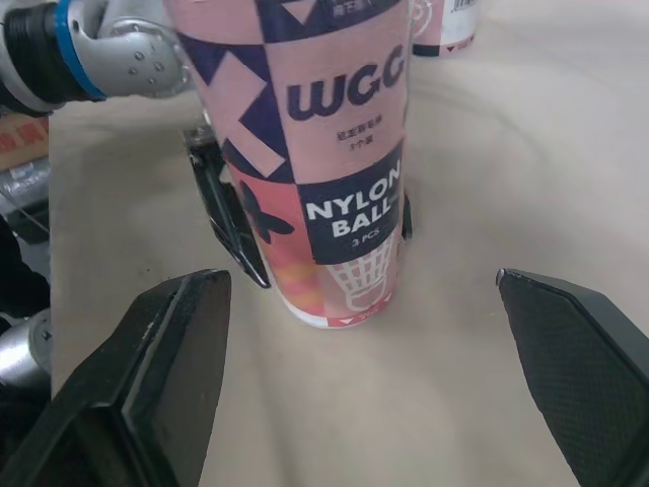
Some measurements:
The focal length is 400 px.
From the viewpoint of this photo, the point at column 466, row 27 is 30.8cm away.
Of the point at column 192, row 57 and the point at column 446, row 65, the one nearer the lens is the point at column 192, row 57.
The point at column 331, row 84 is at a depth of 9.3cm.
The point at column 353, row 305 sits 17.3cm from the camera.
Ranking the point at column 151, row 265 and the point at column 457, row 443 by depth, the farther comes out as the point at column 151, row 265.
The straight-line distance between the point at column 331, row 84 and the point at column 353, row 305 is 10.3cm.
